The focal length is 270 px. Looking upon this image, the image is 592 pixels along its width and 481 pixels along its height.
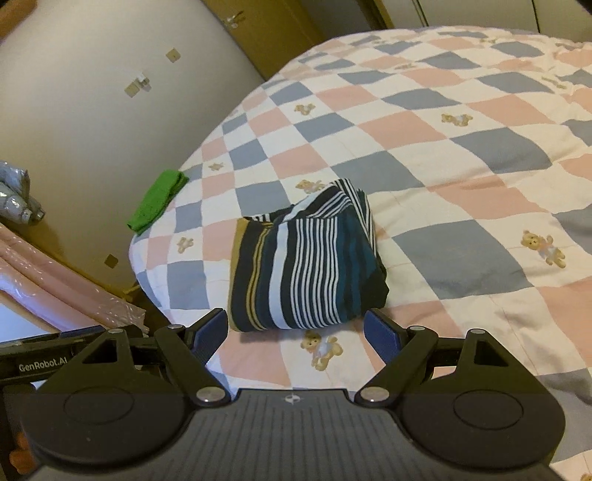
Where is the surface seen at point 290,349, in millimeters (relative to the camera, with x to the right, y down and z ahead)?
(-2, 148, 398)

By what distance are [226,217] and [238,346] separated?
35.4 centimetres

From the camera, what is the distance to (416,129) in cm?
51.7

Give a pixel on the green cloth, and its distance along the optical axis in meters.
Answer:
[157, 201], 0.936 meters

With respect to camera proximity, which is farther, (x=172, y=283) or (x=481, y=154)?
(x=172, y=283)

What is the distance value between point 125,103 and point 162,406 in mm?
2131

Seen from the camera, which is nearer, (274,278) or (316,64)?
(274,278)

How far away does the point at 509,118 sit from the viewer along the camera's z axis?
1.293 ft

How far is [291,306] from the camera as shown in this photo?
0.375 metres

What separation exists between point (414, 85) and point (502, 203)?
0.475 metres

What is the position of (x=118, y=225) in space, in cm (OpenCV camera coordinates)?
(-129.3, -19.5, 175.3)

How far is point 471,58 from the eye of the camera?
54.9 centimetres

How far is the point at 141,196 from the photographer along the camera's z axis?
182.7cm

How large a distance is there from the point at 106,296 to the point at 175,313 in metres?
1.049

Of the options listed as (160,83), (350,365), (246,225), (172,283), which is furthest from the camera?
(160,83)

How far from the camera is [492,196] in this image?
353 mm

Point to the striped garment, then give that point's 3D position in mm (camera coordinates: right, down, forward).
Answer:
(303, 266), at (17, 22, 393)

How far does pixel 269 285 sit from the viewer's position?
0.402 metres

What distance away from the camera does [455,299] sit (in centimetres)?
31.0
